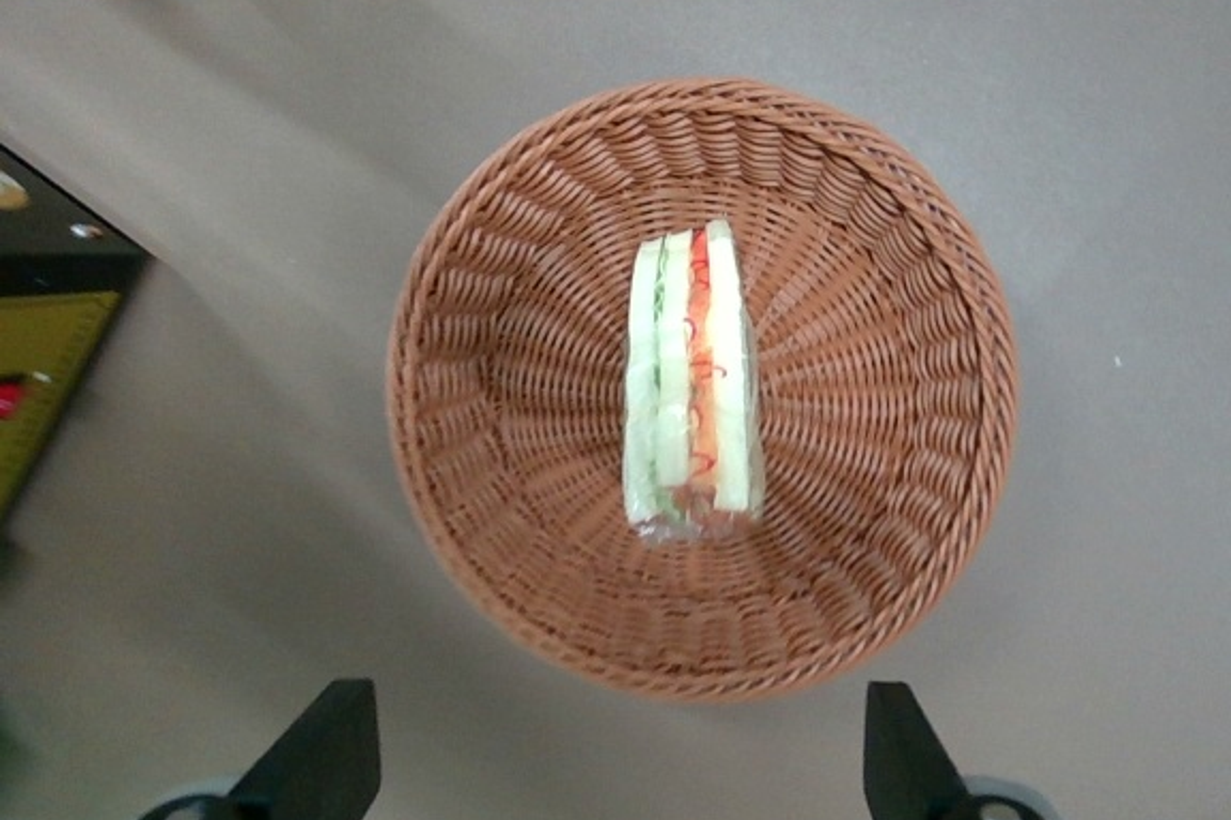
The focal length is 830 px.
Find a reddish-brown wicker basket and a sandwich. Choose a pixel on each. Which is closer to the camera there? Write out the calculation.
Reddish-brown wicker basket: at (486, 547), depth ≈ 42.2 cm
Sandwich: at (691, 379), depth ≈ 34.1 cm
Compare the depths: 34.1 < 42.2
Closer to the camera: sandwich
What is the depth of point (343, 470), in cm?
46.7
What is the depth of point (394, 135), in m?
0.426
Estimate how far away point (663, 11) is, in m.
0.402
